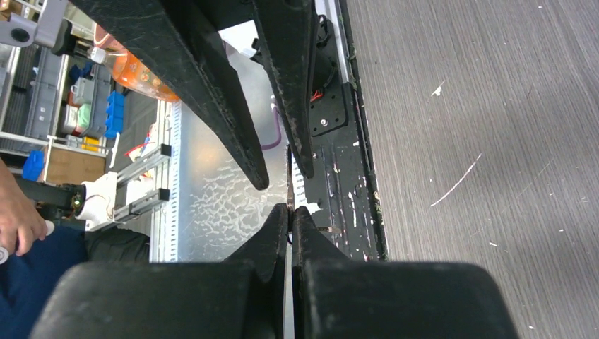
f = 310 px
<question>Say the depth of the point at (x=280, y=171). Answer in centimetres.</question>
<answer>Close to 52.0 cm.</answer>
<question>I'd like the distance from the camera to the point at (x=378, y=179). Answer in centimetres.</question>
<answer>Roughly 40.8 cm from the viewpoint.</answer>
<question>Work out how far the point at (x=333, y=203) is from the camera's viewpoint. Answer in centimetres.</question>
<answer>Its depth is about 44.4 cm.</answer>
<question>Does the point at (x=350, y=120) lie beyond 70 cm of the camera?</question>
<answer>no</answer>
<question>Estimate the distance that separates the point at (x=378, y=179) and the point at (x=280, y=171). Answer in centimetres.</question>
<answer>roughly 17.7 cm</answer>
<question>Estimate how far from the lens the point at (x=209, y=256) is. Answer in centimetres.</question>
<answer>I'd say 59.6 cm.</answer>
